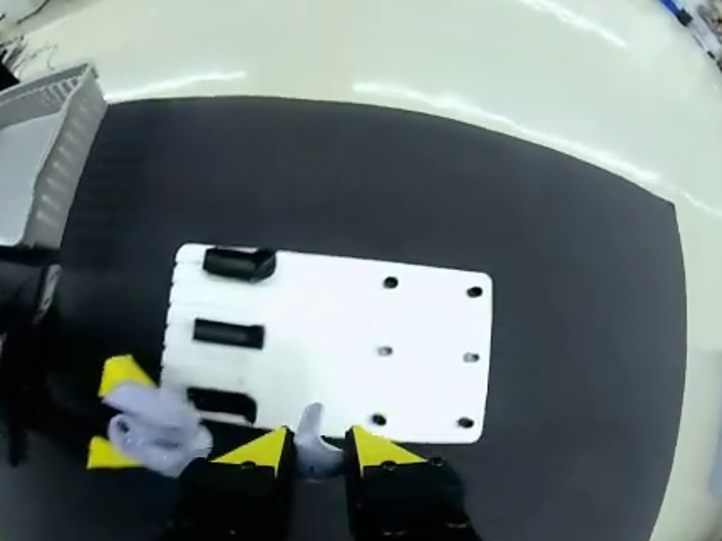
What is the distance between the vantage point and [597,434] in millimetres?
306

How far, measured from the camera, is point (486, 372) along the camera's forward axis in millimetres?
303

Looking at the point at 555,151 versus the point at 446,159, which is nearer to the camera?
the point at 446,159

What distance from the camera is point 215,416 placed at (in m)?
0.274

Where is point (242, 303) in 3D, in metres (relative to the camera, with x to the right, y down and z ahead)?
(-0.104, 0.028, 0.297)

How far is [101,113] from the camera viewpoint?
1.107ft

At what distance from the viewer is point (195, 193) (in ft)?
1.064

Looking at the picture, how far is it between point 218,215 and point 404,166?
19.1cm

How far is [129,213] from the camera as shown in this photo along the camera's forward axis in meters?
0.313

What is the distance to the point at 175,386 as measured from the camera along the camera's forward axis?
0.898 feet

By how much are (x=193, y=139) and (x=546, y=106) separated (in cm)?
42.7

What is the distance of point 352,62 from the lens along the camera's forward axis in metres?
0.362

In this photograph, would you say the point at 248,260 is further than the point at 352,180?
No

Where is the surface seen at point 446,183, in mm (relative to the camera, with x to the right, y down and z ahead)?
(89, -91, 353)

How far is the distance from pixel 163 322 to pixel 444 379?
263mm

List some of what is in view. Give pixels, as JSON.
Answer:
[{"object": "white earbud", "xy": [310, 422]}]

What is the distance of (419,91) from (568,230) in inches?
9.35

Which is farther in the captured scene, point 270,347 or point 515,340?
point 515,340
